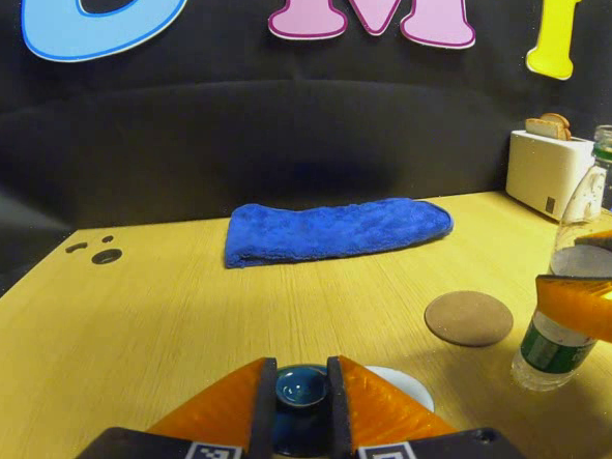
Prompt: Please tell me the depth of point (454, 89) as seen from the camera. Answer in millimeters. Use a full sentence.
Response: The distance from the camera to point (454, 89) is 478 millimeters.

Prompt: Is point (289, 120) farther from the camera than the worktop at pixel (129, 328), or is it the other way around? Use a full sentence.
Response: In this photo, of point (289, 120) and the worktop at pixel (129, 328), the more distant one is point (289, 120).

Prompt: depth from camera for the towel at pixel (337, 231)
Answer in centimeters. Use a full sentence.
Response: The towel at pixel (337, 231) appears at a camera distance of 49.8 centimeters.

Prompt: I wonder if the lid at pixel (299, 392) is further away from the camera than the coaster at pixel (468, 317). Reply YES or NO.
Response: NO

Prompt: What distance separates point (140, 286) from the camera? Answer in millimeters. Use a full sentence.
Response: From where the picture was taken, point (140, 286) is about 394 millimeters away.

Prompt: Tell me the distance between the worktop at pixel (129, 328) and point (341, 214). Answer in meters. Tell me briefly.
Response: Straight-line distance, the worktop at pixel (129, 328) to point (341, 214): 0.377 meters.

